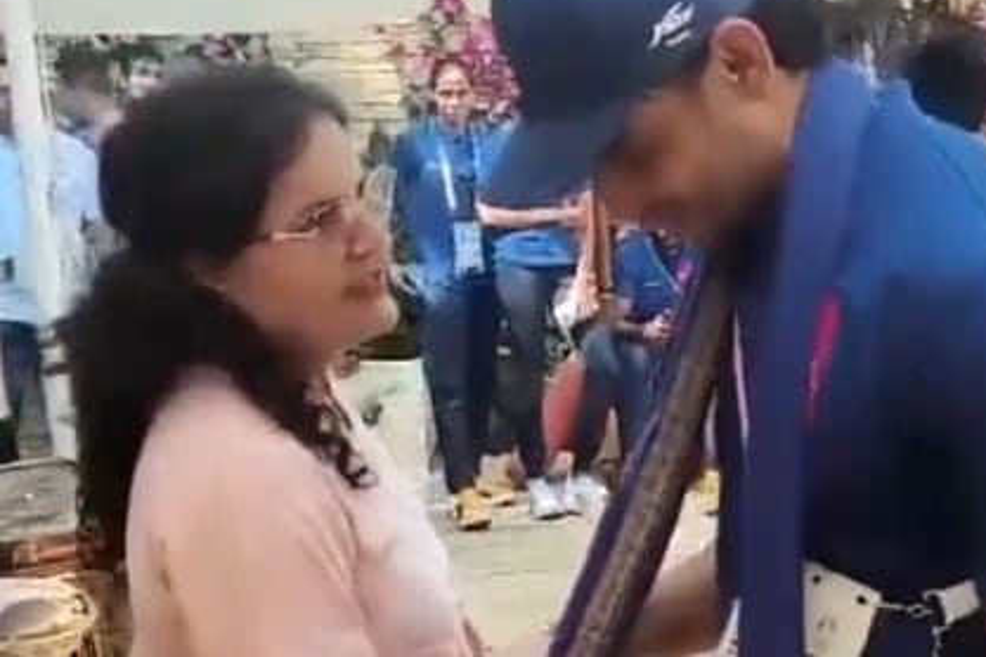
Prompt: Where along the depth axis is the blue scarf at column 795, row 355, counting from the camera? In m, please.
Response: 2.371

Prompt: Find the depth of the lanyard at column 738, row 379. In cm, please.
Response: 249.3

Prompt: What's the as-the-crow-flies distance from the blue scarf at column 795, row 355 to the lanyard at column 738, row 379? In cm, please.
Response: 13.1

